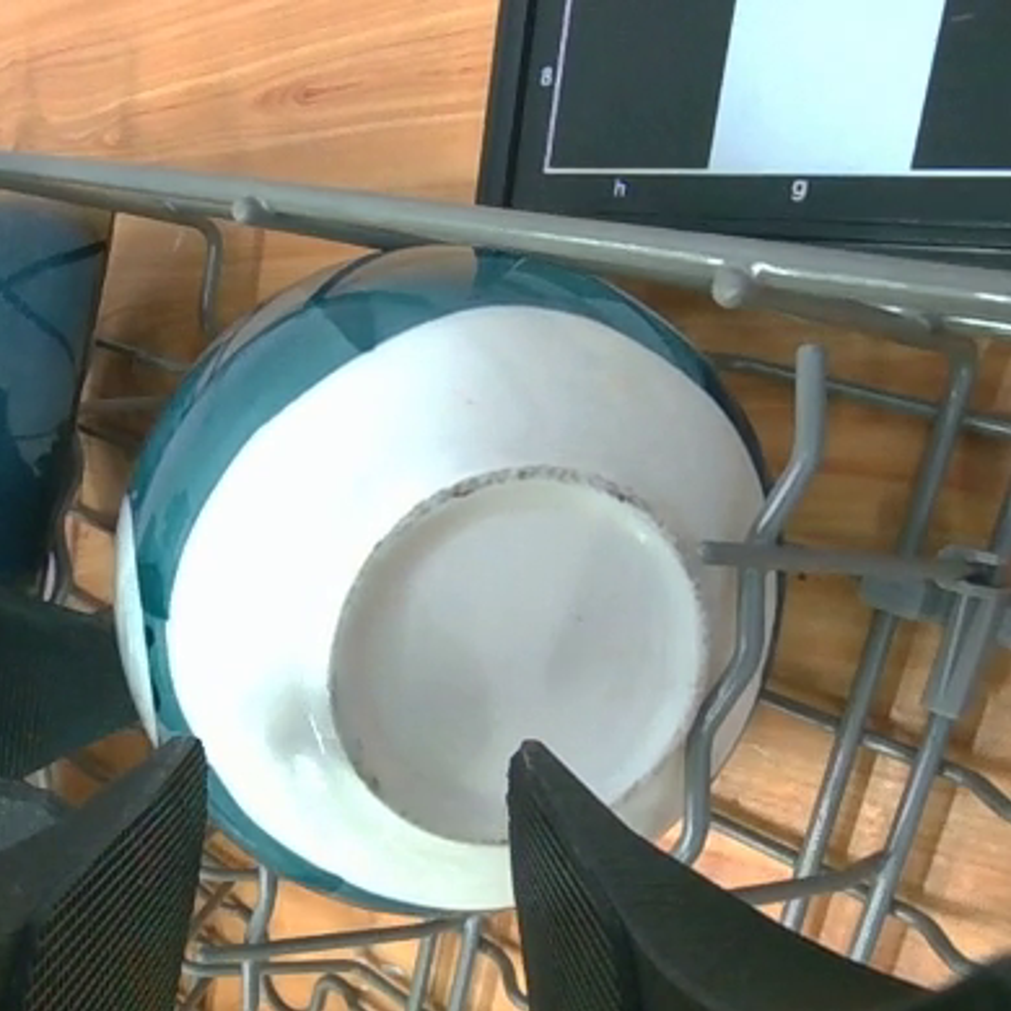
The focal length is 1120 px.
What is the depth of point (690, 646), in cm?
16.1
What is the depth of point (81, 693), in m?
0.210
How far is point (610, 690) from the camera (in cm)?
16.0
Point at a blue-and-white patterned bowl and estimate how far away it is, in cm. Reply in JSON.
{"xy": [452, 454], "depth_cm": 15.4}
